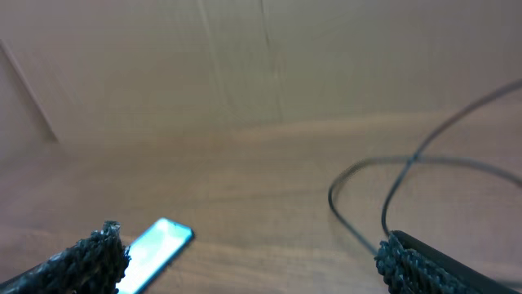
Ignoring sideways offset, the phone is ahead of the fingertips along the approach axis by 18.8 centimetres.
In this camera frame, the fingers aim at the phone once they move down.
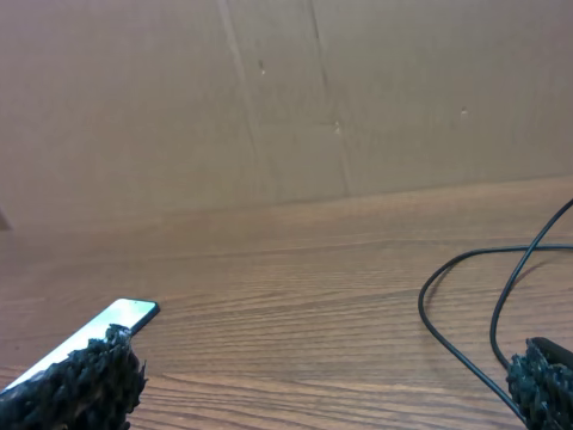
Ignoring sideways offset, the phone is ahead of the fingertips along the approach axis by 29.3 centimetres.
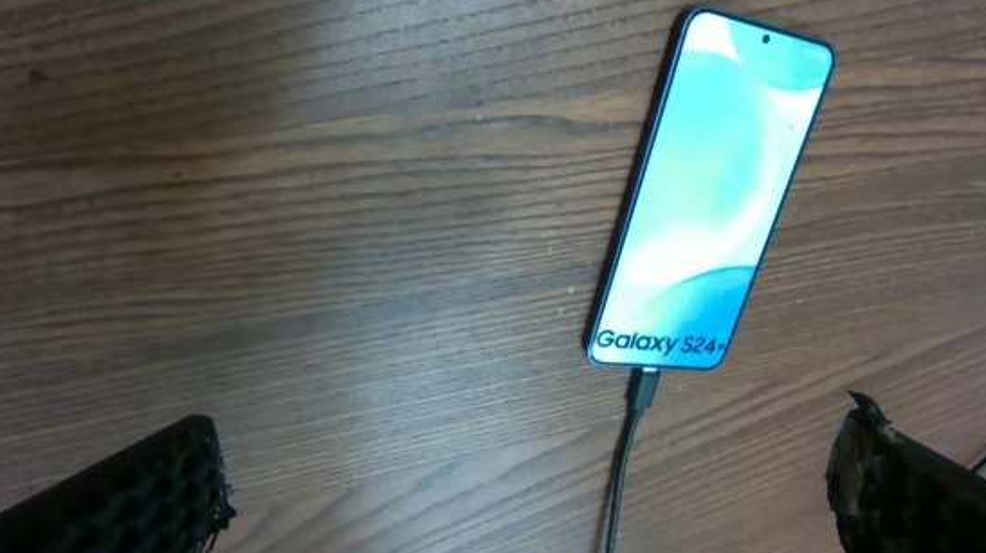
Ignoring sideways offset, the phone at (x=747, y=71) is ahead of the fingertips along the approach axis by 17.2 centimetres.
